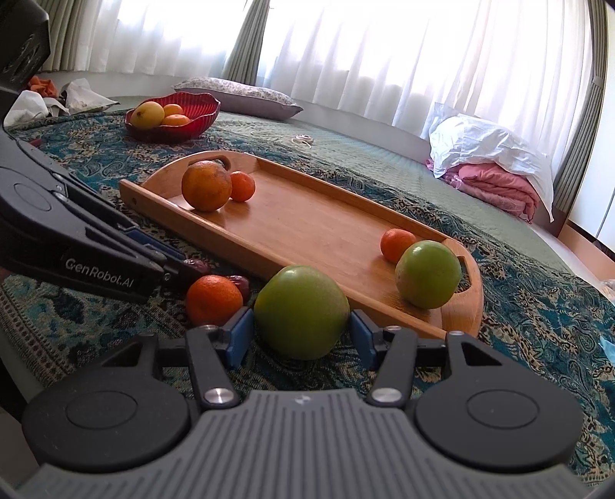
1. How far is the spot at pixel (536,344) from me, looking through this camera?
23 cm
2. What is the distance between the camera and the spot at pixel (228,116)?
111 cm
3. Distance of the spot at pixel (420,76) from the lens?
135 cm
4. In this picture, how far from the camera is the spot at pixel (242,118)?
119 cm
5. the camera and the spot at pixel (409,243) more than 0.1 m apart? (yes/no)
yes
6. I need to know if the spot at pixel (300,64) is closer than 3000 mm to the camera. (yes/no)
yes
